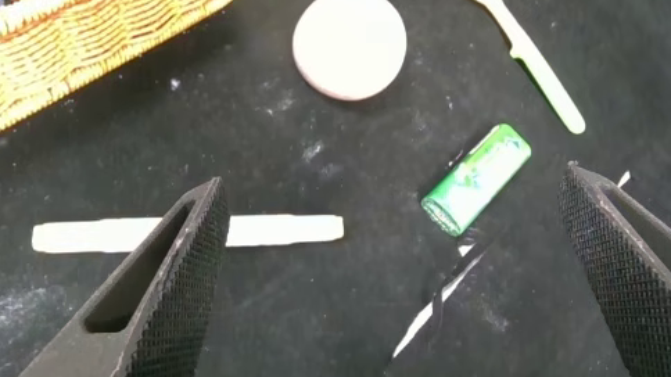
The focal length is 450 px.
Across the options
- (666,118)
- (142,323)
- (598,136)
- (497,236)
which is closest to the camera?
(142,323)

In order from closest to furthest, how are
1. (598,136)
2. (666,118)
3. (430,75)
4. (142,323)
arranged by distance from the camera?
1. (142,323)
2. (430,75)
3. (598,136)
4. (666,118)

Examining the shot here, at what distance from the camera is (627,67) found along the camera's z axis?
1.195 ft

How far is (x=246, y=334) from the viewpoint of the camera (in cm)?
23.5

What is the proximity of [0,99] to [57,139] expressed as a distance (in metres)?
0.03

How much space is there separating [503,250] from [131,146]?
233 millimetres

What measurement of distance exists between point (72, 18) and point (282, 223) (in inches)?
5.48

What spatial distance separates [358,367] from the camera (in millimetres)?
242

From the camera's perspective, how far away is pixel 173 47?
0.904 ft

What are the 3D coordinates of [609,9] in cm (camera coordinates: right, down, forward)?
(23.8, -15.6, 37.9)

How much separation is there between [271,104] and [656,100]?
1.046ft

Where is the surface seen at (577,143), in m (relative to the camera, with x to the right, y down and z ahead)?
(0.182, -0.034, 0.327)

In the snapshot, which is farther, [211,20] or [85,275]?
[211,20]

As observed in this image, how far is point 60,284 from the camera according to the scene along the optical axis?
0.22 m

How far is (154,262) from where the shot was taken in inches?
3.62

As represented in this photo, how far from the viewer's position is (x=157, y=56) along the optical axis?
27.2 centimetres

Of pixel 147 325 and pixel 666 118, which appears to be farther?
pixel 666 118

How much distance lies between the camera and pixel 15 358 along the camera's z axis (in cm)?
21.0

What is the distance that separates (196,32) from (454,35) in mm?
180

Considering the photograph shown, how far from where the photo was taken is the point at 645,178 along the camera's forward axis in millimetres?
333

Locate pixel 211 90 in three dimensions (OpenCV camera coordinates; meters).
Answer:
(-0.074, -0.058, 0.273)

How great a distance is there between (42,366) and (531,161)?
0.31 m

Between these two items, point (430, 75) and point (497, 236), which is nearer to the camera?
point (497, 236)
